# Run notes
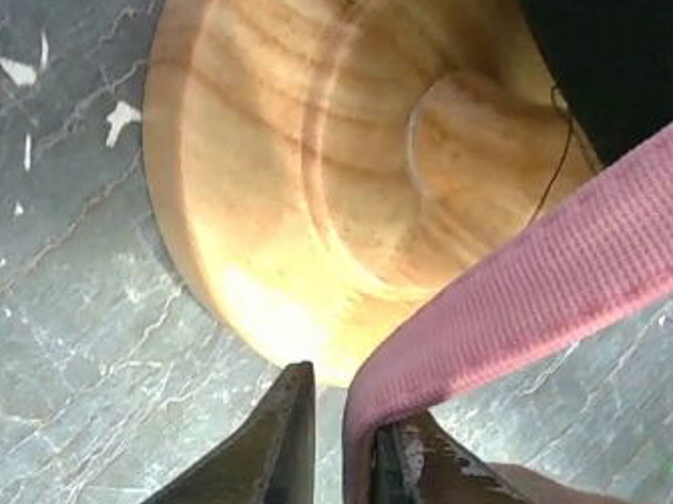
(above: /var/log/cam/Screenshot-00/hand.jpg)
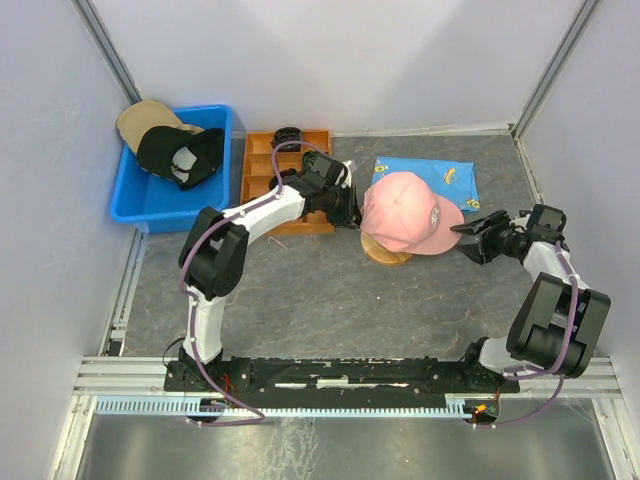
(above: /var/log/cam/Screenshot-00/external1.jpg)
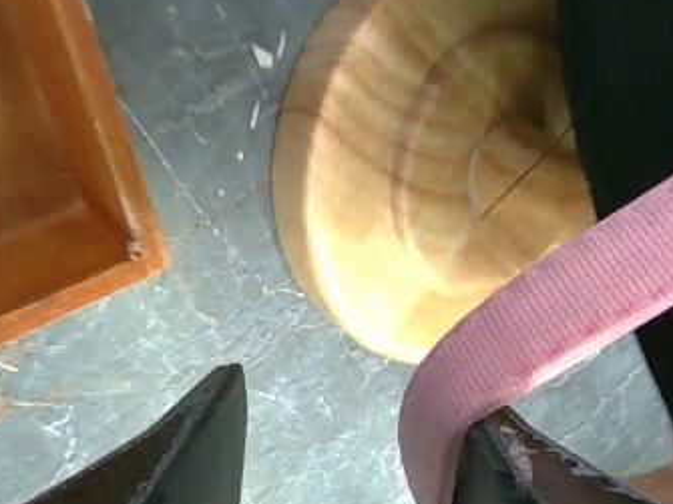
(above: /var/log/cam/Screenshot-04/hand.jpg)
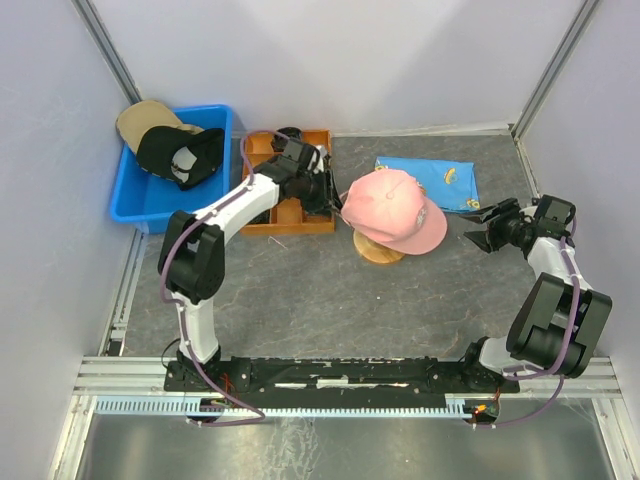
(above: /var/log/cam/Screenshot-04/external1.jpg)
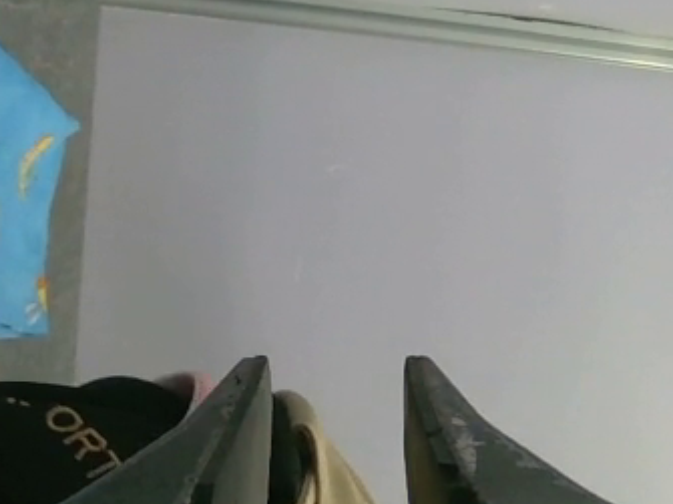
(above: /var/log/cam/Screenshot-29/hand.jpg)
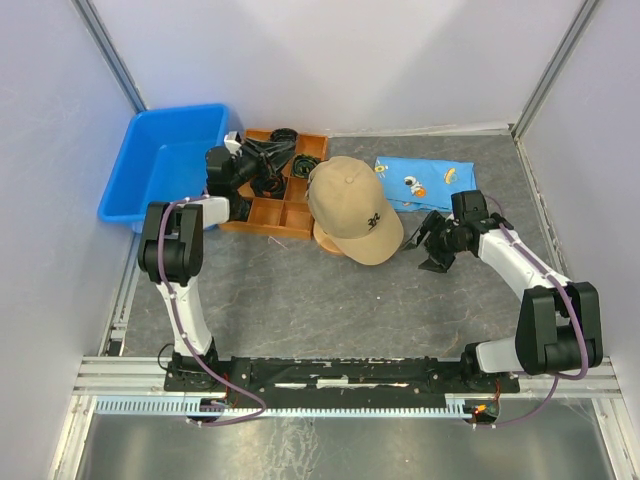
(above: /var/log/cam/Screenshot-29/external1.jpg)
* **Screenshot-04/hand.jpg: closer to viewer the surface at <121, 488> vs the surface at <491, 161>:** The surface at <121, 488>.
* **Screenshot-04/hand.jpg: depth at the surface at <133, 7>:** 21.1 centimeters.
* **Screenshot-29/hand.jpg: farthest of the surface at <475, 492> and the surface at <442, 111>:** The surface at <442, 111>.
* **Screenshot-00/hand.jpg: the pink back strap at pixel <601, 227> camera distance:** 9.9 centimeters.
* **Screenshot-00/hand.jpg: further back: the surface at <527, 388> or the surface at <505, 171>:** The surface at <527, 388>.
